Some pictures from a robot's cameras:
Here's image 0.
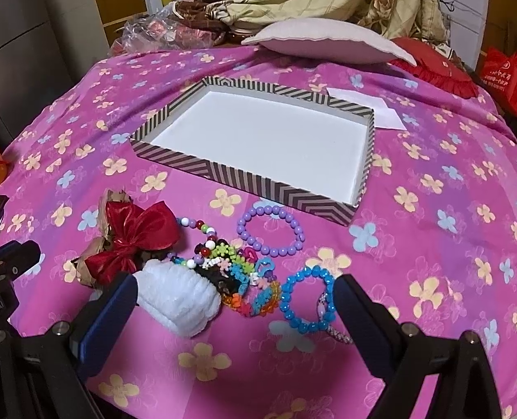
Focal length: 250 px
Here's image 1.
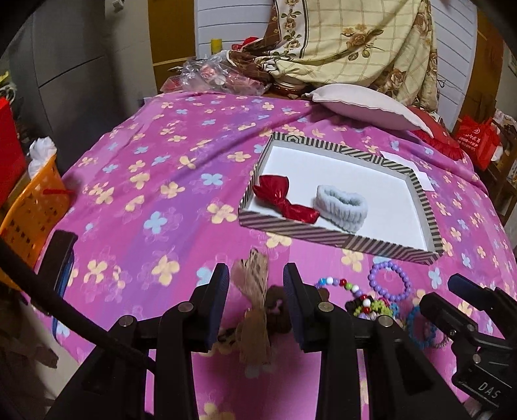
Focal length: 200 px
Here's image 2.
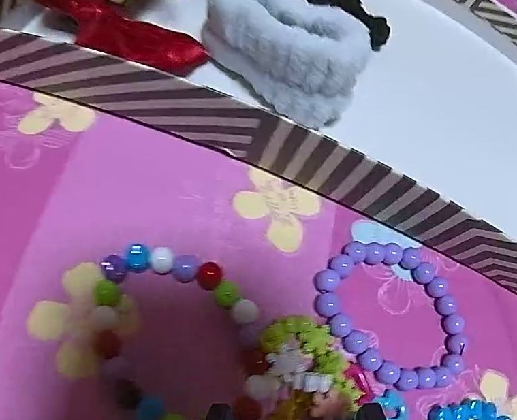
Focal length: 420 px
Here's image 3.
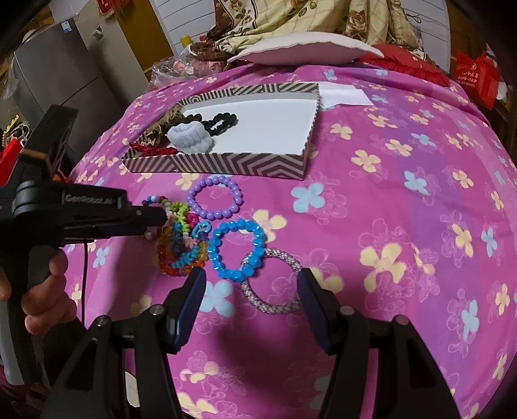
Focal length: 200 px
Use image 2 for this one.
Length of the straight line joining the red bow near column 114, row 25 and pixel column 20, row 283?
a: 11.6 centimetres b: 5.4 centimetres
a: 11.6 centimetres
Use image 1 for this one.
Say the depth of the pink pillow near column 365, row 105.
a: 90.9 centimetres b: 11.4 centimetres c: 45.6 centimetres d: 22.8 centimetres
c: 45.6 centimetres
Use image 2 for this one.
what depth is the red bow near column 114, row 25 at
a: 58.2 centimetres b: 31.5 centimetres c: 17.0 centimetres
c: 17.0 centimetres
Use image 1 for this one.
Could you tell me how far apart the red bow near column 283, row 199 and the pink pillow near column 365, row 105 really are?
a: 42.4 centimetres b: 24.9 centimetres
a: 42.4 centimetres
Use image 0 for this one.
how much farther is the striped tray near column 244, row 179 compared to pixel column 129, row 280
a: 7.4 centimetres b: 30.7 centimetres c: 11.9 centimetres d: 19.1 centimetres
d: 19.1 centimetres
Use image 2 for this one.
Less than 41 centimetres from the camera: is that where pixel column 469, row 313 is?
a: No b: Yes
b: Yes
